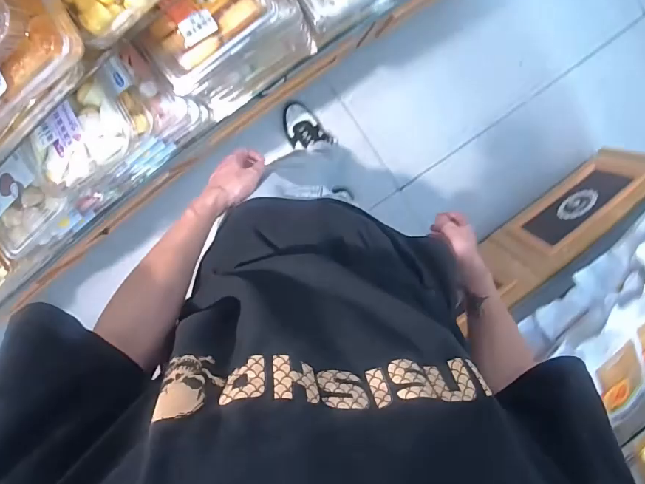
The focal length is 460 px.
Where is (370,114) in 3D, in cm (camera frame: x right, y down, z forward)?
(14.2, -36.7, 128.6)

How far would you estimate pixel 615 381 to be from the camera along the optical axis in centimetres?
68.9

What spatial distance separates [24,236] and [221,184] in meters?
0.360

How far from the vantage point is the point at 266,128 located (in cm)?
125.8

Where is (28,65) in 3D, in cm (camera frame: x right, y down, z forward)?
(-24.8, -15.0, 30.9)

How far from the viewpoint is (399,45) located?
3.959ft

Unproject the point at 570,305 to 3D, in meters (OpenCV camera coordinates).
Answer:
(0.503, 0.130, 0.818)

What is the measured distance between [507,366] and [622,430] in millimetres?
560

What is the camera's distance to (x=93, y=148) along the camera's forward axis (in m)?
0.509

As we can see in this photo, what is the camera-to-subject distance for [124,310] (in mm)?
372

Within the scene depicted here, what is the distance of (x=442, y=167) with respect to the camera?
4.425 feet

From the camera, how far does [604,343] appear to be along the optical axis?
685 mm

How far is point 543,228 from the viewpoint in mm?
1176

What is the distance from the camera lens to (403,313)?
13.54 inches
